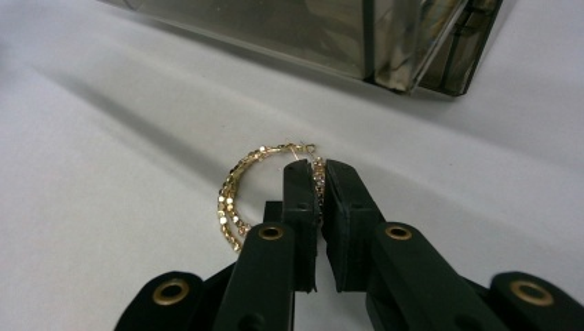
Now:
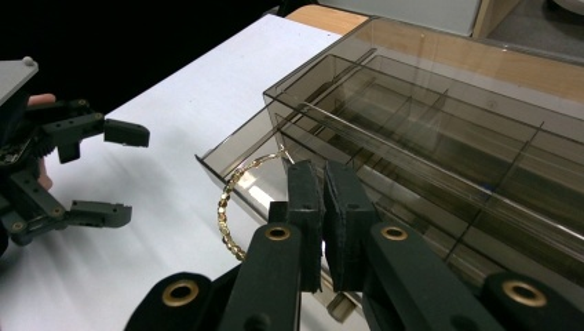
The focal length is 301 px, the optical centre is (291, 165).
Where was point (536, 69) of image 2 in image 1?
out of view
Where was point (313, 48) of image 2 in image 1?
out of view
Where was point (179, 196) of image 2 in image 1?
[14, 56]
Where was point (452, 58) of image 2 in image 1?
out of view
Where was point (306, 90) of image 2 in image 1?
out of view
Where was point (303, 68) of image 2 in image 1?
out of view
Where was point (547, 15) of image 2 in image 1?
out of view
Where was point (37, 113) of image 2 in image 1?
out of view
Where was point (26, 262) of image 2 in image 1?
out of view
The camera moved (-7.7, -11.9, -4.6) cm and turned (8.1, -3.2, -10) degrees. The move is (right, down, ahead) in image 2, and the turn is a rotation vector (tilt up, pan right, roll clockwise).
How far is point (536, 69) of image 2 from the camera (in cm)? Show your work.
Match in image 1: out of view, so can't triangulate
Estimated depth: about 20.9 cm
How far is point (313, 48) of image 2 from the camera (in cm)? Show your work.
Match in image 1: out of view, so can't triangulate
Estimated depth: about 43.9 cm
